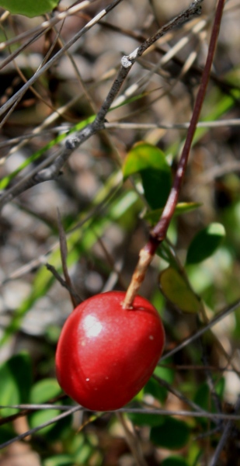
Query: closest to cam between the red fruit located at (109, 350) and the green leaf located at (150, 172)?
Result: The red fruit, it seems.
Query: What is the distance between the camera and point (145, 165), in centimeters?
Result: 11.1 centimeters, roughly.
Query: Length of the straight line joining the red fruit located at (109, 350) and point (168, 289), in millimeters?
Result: Somewhere around 28 millimeters.
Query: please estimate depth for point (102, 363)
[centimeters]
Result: Maybe 8.7 centimeters.
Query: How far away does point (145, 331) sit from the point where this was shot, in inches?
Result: That's 3.5 inches.
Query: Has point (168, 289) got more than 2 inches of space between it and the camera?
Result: yep
